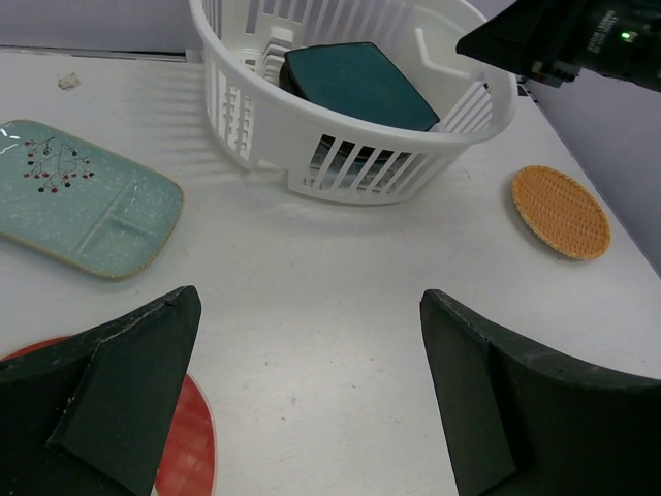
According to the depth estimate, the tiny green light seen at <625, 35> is 32 centimetres from the camera.
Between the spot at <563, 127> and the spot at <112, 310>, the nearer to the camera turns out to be the spot at <112, 310>.
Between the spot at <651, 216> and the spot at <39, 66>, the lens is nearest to the spot at <39, 66>.
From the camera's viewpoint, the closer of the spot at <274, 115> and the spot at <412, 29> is the spot at <274, 115>.
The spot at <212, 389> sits 38 centimetres from the camera.
